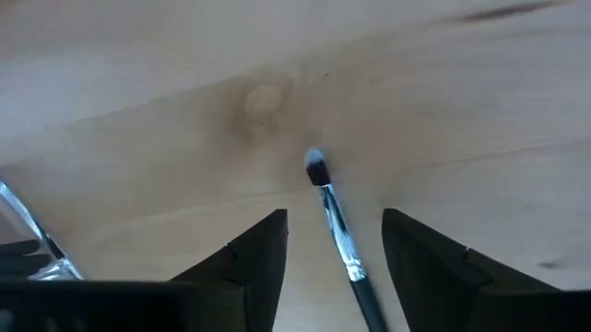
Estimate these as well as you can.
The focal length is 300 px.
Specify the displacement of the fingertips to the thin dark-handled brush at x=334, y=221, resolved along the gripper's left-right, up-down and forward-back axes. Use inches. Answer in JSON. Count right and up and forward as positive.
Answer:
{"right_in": 0.2, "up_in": -0.1, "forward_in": 0.2}
